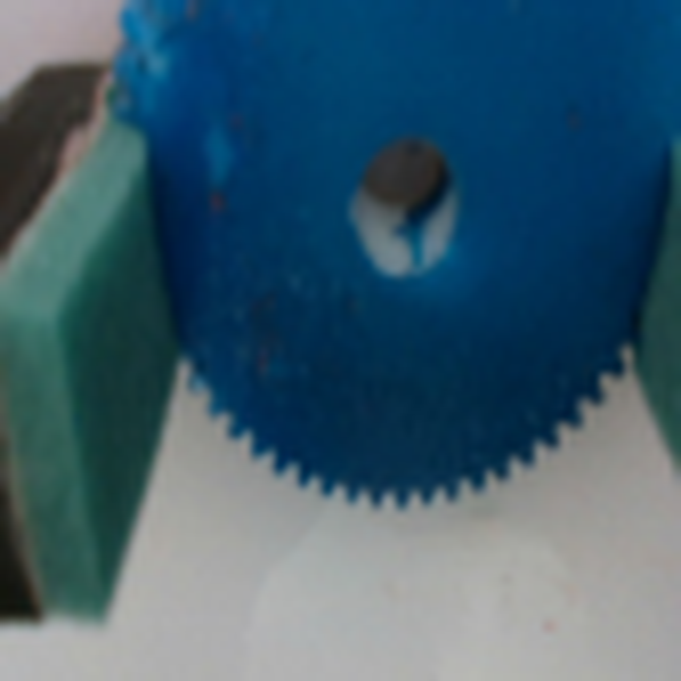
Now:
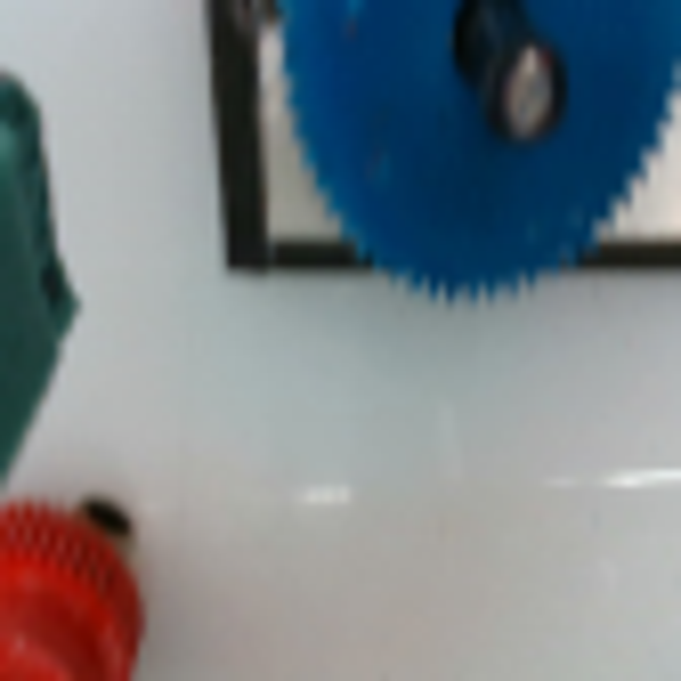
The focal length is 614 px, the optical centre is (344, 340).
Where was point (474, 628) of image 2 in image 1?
out of view
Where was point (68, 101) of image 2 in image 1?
out of view
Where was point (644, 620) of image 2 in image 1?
out of view
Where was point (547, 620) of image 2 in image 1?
out of view
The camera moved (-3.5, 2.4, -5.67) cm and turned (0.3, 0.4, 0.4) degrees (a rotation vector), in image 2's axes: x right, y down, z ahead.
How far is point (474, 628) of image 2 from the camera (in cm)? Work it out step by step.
Same point in image 1: out of view, so can't triangulate
Estimated depth ≈ 41.9 cm
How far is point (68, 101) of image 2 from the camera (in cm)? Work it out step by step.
Same point in image 1: out of view, so can't triangulate
Estimated depth ≈ 31.6 cm
